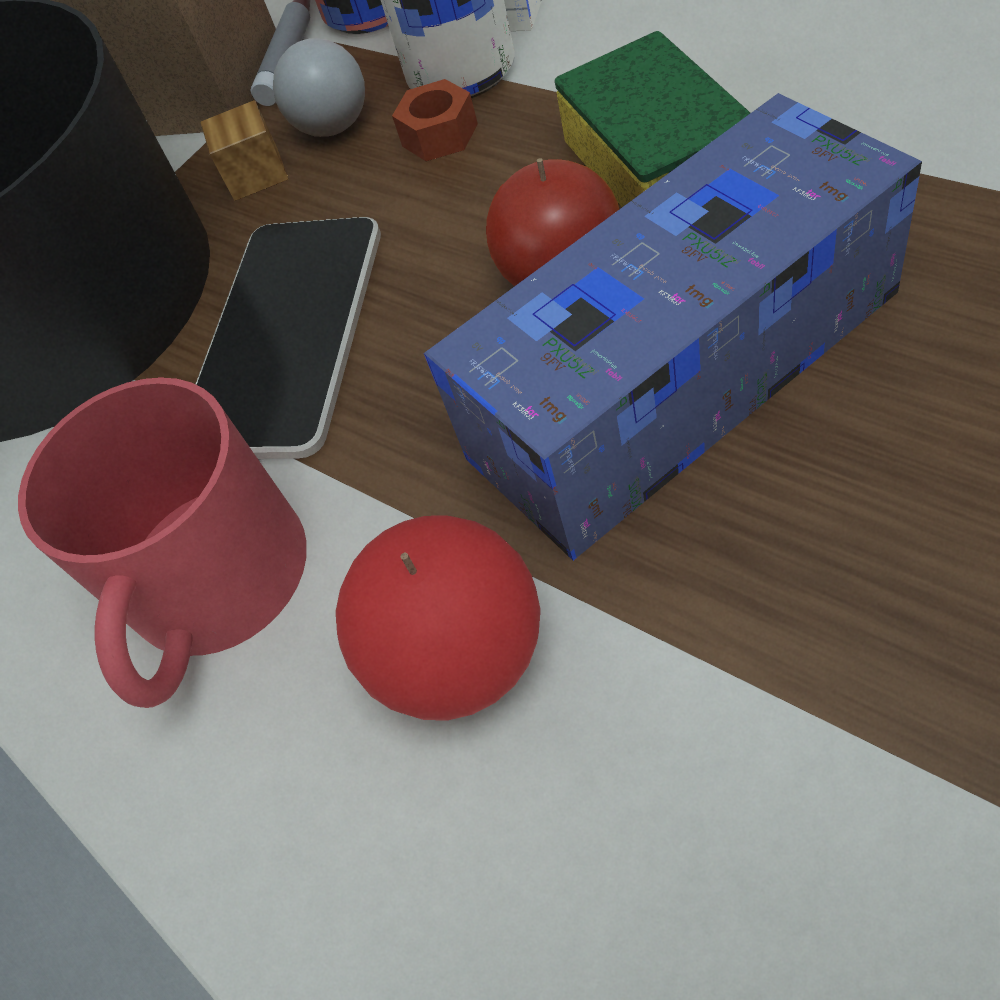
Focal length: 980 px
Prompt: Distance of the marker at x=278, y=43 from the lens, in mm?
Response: About 609 millimeters

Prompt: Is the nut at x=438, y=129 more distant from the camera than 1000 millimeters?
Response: No

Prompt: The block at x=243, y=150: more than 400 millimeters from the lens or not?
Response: Yes

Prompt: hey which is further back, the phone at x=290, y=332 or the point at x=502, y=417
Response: The phone at x=290, y=332

